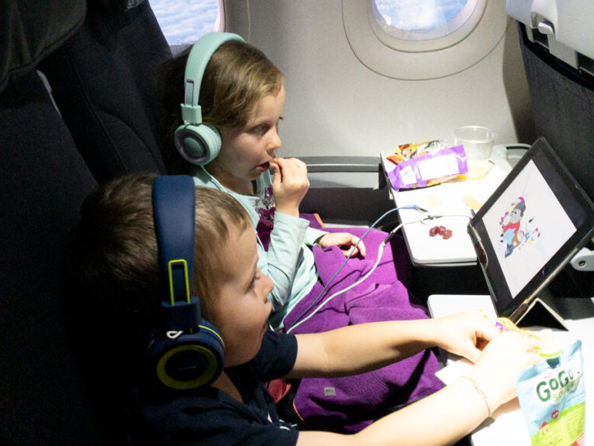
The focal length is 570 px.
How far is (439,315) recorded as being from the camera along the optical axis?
3.83ft

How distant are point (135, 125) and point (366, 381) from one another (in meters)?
0.84

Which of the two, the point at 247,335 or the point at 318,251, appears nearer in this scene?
the point at 247,335

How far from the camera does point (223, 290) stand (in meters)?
0.84

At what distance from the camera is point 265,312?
2.96ft

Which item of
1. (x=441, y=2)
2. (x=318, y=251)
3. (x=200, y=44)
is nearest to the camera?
(x=200, y=44)

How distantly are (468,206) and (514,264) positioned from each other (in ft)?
1.68

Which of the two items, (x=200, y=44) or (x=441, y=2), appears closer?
(x=200, y=44)

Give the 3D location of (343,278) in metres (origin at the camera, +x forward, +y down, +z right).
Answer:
(1.61, 0.15, 0.13)

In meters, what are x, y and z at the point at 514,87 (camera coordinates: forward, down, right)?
(2.29, -0.55, 0.88)

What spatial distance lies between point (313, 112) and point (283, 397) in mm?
1362

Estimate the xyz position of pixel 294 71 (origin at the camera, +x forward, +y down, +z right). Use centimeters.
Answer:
(230, -61, -1)

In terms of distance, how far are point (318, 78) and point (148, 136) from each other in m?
0.99

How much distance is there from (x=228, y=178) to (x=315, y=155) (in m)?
0.99

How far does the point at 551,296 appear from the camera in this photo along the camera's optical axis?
3.82 ft

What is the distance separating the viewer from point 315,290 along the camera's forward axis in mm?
1562

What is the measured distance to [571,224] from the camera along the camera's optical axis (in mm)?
1018

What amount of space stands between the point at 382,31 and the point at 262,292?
1600 millimetres

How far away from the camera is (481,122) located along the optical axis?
2.37 meters

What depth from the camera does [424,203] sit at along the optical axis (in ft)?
5.59

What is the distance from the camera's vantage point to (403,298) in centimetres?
152

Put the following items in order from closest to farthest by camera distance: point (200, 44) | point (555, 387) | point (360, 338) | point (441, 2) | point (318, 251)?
point (555, 387) < point (360, 338) < point (200, 44) < point (318, 251) < point (441, 2)

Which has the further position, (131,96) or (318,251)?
(318,251)
